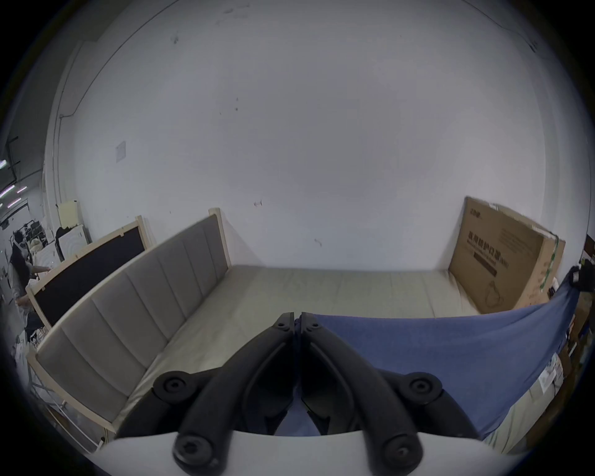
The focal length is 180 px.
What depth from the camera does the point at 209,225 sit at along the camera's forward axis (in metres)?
0.890

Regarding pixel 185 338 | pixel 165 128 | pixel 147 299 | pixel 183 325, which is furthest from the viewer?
pixel 165 128

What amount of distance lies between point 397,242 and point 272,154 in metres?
0.839

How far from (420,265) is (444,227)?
0.948 feet

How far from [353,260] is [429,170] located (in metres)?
0.672

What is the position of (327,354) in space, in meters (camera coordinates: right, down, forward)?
(0.013, 0.052, 0.067)

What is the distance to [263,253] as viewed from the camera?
3.506 feet

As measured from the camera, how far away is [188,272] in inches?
27.83

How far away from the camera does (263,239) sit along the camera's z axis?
1033 mm

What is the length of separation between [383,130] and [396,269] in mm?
796

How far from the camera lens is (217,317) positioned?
2.258 feet

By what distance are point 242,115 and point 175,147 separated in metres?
0.513

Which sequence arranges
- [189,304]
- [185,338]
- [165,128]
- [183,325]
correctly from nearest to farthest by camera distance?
1. [185,338]
2. [183,325]
3. [189,304]
4. [165,128]

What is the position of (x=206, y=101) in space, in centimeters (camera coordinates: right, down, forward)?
(-53.5, -80.0, 72.9)

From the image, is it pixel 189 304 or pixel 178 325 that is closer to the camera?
pixel 178 325

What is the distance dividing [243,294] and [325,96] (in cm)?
107.4

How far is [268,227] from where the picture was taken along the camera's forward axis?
3.273 feet

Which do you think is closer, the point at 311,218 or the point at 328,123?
the point at 328,123

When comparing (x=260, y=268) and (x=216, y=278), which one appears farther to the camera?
(x=260, y=268)

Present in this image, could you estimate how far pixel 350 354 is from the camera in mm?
64

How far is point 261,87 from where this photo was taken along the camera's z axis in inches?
26.71

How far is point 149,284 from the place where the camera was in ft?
1.582

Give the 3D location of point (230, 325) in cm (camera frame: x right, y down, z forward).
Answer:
(-28.6, 36.5, 65.1)
